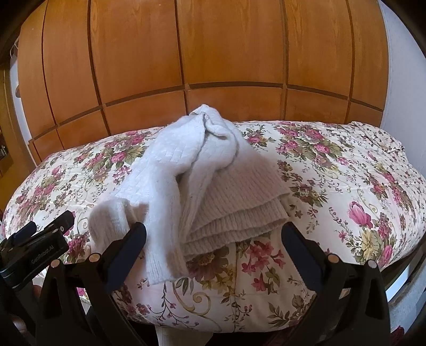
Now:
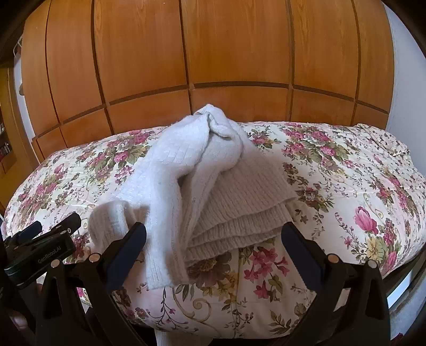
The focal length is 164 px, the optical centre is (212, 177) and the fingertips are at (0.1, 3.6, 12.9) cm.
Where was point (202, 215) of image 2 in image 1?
[200, 211]
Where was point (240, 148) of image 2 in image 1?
[235, 147]
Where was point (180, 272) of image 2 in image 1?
[180, 265]
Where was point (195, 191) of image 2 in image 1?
[192, 188]
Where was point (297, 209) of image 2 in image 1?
[291, 205]
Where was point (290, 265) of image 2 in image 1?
[287, 259]
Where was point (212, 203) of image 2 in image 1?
[209, 199]
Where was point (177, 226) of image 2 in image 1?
[175, 222]
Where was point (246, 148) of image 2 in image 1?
[241, 147]
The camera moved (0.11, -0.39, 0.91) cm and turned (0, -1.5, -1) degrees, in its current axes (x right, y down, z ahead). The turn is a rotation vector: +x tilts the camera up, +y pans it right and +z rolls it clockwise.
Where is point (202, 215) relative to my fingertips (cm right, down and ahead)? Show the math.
Same point in image 1: (200, 211)
Lens distortion: small
Corrected for the turn = (200, 211) rotated by (0, 1.5, 1) degrees = (204, 211)
Disparity in y = 211 − 215 = -4 px, too small to triangulate
Depth ≈ 20.9 cm
Right of the camera = (x − centre x) × depth ÷ focal length = (202 − 212) × 20.9 ÷ 164 = -1.3 cm
Down from the camera = (y − centre y) × depth ÷ focal length = (215 − 177) × 20.9 ÷ 164 = 4.8 cm
From the fingertips = (right, down, depth) − fingertips = (-1.3, 4.8, 20.9) − (0.1, 3.6, 12.9) = (-1.4, 1.2, 8.0) cm
Is that point where the fingertips would close? no
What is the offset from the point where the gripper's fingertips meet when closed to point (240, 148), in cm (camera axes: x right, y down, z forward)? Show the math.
Same point in image 1: (235, 147)
Lens distortion: small
Corrected for the turn = (235, 147) rotated by (0, 1.5, 1) degrees = (240, 147)
Disparity in y = 147 − 148 = -1 px, too small to triangulate
Depth ≈ 34.4 cm
Right of the camera = (x − centre x) × depth ÷ focal length = (240 − 212) × 34.4 ÷ 164 = 5.9 cm
Down from the camera = (y − centre y) × depth ÷ focal length = (148 − 177) × 34.4 ÷ 164 = -6.1 cm
From the fingertips = (right, down, depth) − fingertips = (5.9, -6.1, 34.4) − (0.1, 3.6, 12.9) = (5.8, -9.7, 21.5) cm
Is that point where the fingertips would close? no
